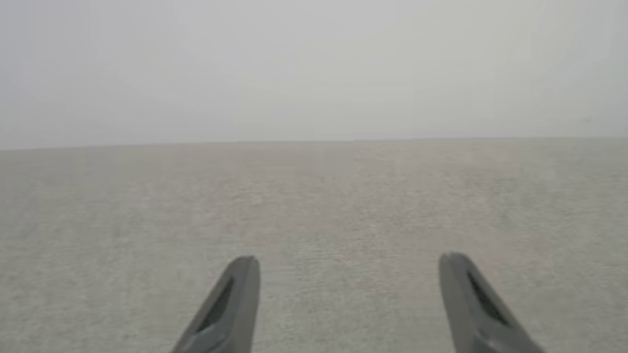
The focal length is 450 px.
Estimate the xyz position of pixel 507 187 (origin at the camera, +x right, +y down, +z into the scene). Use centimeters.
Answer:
(14.6, 0.8, 33.5)

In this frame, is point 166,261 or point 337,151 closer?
point 166,261

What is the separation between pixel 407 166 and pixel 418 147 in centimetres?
4.6

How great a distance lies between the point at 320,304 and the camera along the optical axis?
228 millimetres

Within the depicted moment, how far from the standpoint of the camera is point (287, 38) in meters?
0.538

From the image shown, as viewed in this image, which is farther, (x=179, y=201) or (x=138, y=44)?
(x=138, y=44)

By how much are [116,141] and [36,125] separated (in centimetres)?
8.2

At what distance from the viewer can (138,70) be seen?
0.526 meters

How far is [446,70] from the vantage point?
0.596 m

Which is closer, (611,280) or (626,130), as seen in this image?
(611,280)

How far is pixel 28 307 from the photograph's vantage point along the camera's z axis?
0.226 metres

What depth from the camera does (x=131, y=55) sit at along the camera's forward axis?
20.31 inches

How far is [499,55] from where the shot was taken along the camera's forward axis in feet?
1.970

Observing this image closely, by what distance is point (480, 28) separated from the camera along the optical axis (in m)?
0.574

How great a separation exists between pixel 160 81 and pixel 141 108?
0.041 m

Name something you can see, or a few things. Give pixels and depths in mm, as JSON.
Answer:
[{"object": "wall", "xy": [224, 2], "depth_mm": 506}]

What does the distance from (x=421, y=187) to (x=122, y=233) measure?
200 mm

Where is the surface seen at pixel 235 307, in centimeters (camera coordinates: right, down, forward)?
(-1.5, 2.6, 9.0)
